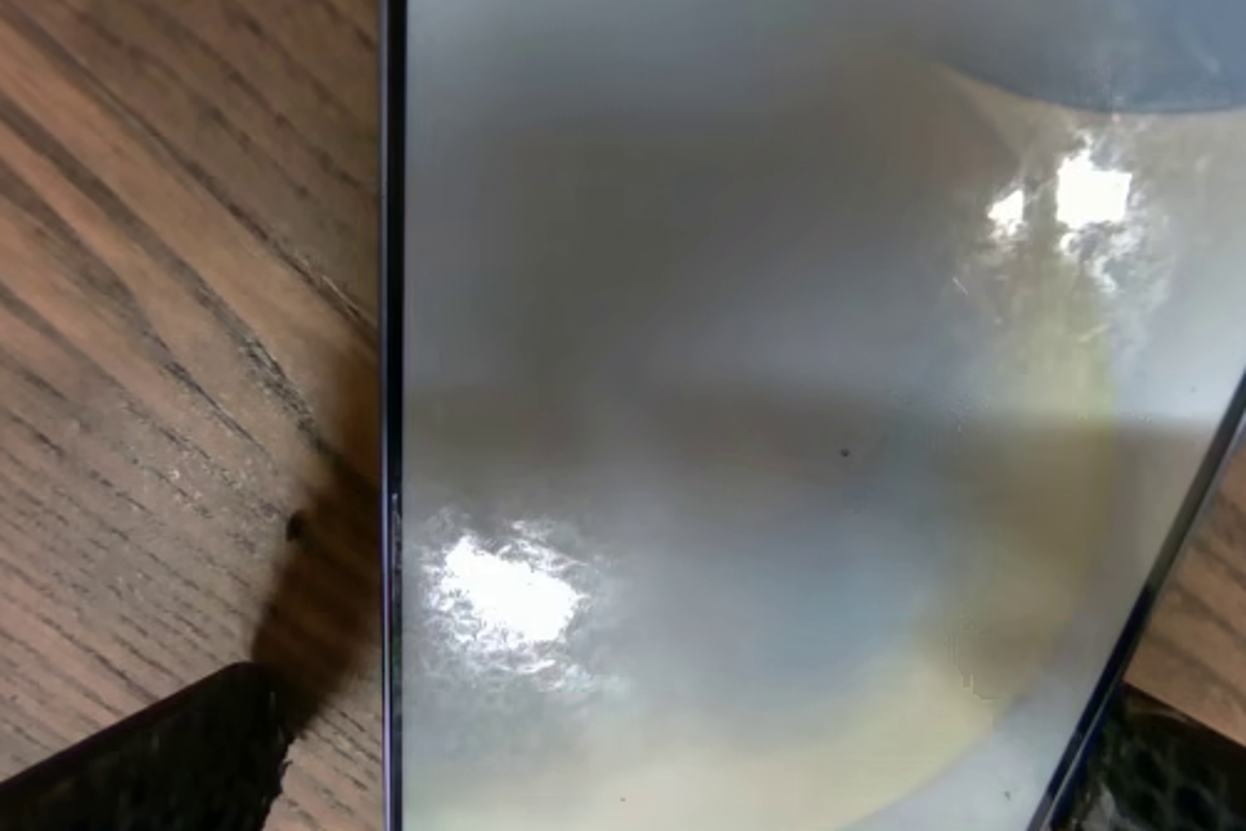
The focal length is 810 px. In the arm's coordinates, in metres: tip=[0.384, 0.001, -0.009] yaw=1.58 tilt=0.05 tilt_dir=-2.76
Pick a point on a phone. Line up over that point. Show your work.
Phone: pixel (860, 241)
Spot straight below the gripper: (669, 711)
Offset right in the picture ≈ 0.017 m
Offset up in the picture ≈ 0.055 m
Picture right, in the arm's axes = (cos(yaw), sin(yaw)) = (cos(1.58), sin(1.58)) = (-0.009, 1.000)
Picture up, in the arm's axes = (-sin(yaw), cos(yaw)) = (-1.000, -0.009)
Move = offset right × picture right + offset up × picture up = 0.017 × (-0.009, 1.000) + 0.055 × (-1.000, -0.009) = (-0.055, 0.017) m
New position = tip + move = (0.384, 0.001) + (-0.055, 0.017) = (0.329, 0.018) m
Distance to move = √((-0.055)² + 0.017²) = 0.058 m
Lined up already (within 0.02 m)? 0.058 ≥ 0.02, so no
